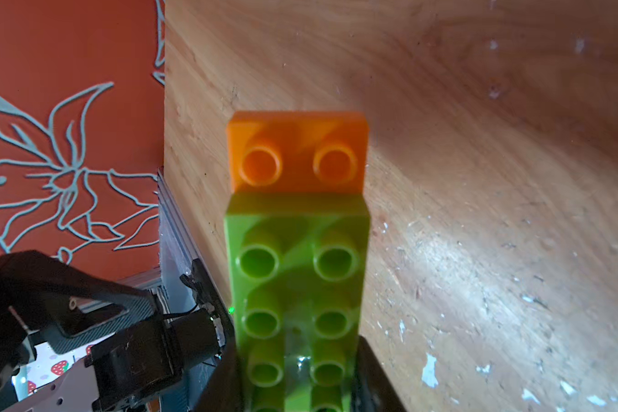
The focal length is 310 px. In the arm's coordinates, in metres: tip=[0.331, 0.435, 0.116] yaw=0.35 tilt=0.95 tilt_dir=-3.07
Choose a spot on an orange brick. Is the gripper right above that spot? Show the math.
Orange brick: pixel (298, 150)
Spot straight below the gripper: (299, 353)
Offset right in the image ~ 0.008 m
Offset up in the image ~ 0.061 m
Image right, in the arm's axes = (cos(yaw), sin(yaw)) = (cos(0.35), sin(0.35)) = (0.939, 0.343)
Image up, in the arm's axes = (-sin(yaw), cos(yaw)) = (-0.343, 0.939)
Move = offset right * image right + offset up * image up = 0.008 * (0.939, 0.343) + 0.061 * (-0.343, 0.939) = (-0.013, 0.060) m
Target = tip + move = (0.331, 0.435) + (-0.013, 0.060) = (0.318, 0.495) m
Length of the move = sqrt((-0.013)**2 + 0.060**2) = 0.061 m
Lined up (within 0.02 m)? 0.061 >= 0.02, so no
